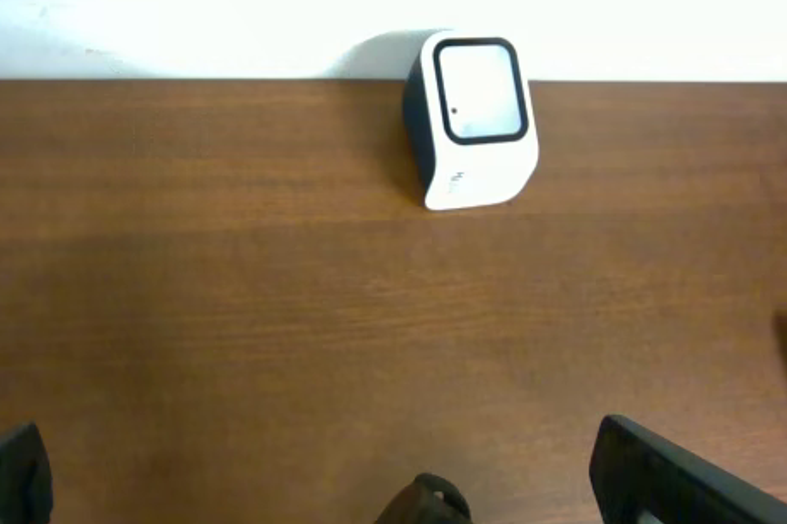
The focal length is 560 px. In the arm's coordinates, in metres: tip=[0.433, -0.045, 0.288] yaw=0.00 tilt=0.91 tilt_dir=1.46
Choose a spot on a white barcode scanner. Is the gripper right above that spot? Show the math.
White barcode scanner: at (468, 118)
Spot straight below the gripper: (256, 504)
Gap right in the image: about 0.147 m
Gap up in the image: about 0.281 m
Image right, in the arm's axes = (cos(yaw), sin(yaw)) = (cos(0.00), sin(0.00)) = (1.000, 0.000)
Image up, in the arm's axes = (-sin(yaw), cos(yaw)) = (0.000, 1.000)
Move = gap right * image right + gap up * image up = 0.147 * (1.000, 0.000) + 0.281 * (0.000, 1.000) = (0.147, 0.281) m
New position = tip + move = (0.433, -0.045) + (0.147, 0.281) = (0.580, 0.236) m
Distance to move = sqrt(0.147^2 + 0.281^2) = 0.317 m
Lined up (within 0.02 m)? 0.317 >= 0.02, so no
